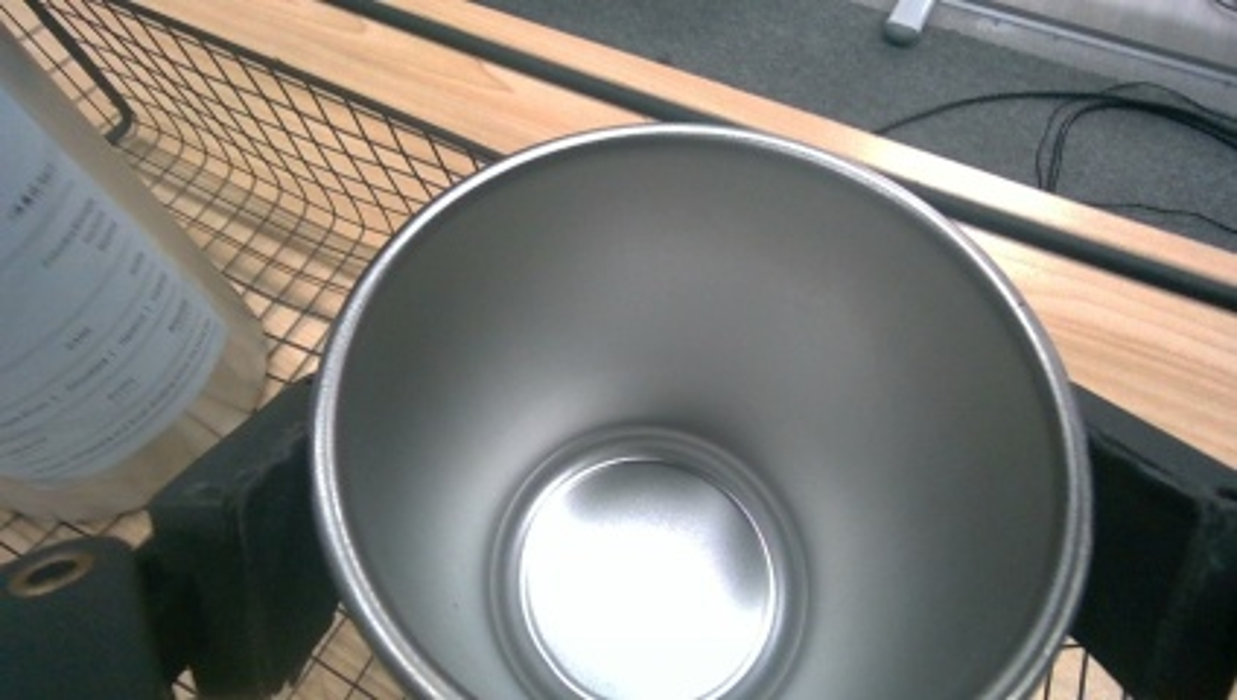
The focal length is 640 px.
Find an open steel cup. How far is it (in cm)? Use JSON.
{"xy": [701, 424], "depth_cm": 11.1}
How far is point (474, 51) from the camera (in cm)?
29.2
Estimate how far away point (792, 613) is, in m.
0.100
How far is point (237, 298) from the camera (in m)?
0.203
